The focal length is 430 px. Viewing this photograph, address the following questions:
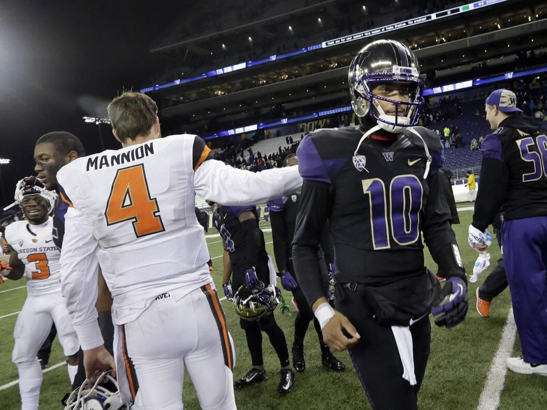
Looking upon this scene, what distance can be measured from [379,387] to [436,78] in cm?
3915

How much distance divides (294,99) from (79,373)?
43237mm

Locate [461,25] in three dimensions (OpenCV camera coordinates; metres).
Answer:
(15.48, -14.79, 35.47)

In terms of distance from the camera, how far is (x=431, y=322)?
536cm

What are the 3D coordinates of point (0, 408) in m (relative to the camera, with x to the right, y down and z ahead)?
(-2.89, 2.15, 4.49)

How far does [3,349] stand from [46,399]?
9.11ft

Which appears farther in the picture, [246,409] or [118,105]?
[246,409]

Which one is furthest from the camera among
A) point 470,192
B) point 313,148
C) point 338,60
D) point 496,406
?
point 338,60

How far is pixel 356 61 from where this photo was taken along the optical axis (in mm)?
2062

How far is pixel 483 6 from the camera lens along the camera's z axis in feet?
104

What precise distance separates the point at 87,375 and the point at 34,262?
2.04 metres

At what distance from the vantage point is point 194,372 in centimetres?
200

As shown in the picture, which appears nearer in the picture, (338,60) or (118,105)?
(118,105)

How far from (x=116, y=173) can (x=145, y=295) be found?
569 mm

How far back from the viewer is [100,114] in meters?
38.1

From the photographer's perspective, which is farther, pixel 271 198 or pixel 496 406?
pixel 496 406

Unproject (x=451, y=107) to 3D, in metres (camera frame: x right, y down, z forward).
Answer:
(13.59, -7.46, 32.94)

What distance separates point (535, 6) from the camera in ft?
107

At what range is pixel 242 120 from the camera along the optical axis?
4524 centimetres

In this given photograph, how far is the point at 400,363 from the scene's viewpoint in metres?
1.84

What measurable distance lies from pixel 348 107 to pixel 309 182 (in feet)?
125

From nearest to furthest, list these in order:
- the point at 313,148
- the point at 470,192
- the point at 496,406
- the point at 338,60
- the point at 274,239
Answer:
the point at 313,148 → the point at 496,406 → the point at 274,239 → the point at 470,192 → the point at 338,60

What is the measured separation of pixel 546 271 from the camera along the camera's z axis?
358 centimetres
